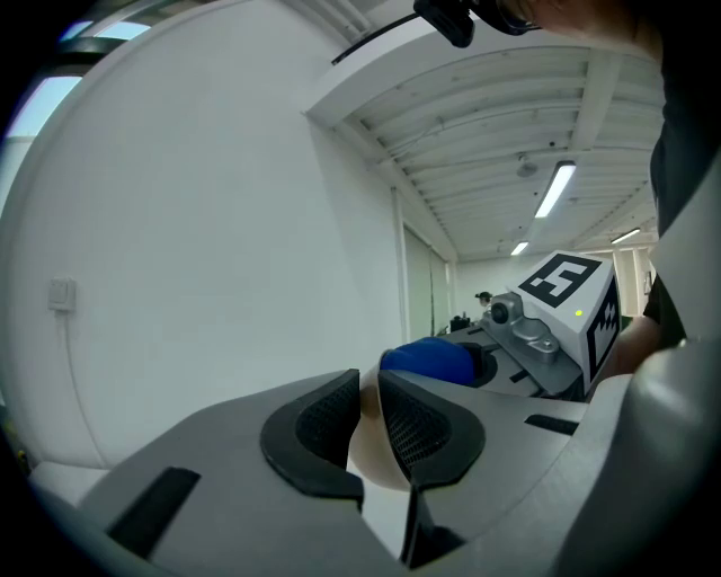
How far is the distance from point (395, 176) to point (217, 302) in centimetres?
168.5

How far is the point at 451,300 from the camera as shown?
173.02 inches

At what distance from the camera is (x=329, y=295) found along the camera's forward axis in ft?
2.799

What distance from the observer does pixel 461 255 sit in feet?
15.265

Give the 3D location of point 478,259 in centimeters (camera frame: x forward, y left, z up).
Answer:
(440.5, -336.4, 81.4)

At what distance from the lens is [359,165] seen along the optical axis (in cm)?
118.1

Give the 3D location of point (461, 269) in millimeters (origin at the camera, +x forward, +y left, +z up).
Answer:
(4625, -2903, 522)

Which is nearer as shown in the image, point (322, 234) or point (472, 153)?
point (322, 234)

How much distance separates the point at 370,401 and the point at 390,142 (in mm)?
1788

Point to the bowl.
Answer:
[374, 450]

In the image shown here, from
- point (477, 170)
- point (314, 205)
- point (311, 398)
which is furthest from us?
point (477, 170)

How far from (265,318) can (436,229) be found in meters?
3.040

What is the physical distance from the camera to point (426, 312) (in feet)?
8.969

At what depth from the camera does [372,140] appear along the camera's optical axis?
3.705ft

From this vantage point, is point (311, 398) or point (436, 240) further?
point (436, 240)

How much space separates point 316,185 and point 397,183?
1076 mm

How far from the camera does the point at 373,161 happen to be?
1.233 metres

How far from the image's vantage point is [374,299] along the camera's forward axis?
1.192m
